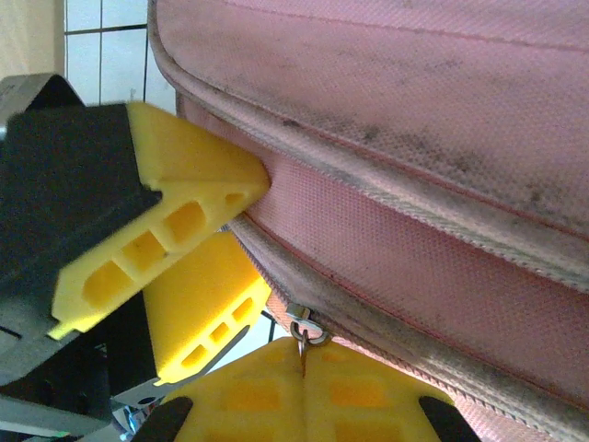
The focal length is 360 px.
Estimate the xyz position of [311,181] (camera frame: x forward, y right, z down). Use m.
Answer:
(0.085, 0.004, -0.010)

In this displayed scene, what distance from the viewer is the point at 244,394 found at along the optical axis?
7.1 cm

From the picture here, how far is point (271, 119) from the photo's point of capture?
8.4 cm

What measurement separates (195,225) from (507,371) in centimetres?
7.2

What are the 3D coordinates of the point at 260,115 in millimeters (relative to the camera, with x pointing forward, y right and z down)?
(86, -8, -26)

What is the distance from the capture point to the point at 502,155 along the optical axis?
6.1 cm

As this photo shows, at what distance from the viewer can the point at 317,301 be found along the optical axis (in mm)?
85

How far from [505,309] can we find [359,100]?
49mm

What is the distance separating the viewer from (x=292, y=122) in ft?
0.27

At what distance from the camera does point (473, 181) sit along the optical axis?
61 millimetres

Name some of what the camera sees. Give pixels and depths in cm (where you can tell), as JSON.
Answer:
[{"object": "small metal zip ring", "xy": [306, 330]}, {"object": "student bag", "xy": [414, 138], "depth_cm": 6.8}]

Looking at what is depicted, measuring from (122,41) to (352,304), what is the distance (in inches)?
15.23

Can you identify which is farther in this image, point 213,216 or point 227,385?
point 213,216

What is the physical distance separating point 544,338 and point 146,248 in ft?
0.27

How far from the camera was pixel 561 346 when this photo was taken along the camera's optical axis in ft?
0.20

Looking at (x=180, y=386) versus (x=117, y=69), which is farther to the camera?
(x=117, y=69)

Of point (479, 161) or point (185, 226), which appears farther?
point (185, 226)

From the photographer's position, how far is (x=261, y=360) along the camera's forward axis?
0.256ft
